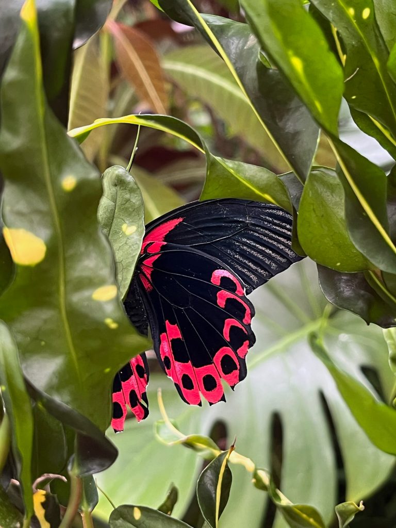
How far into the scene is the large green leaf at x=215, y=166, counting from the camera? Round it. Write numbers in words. twenty-four centimetres
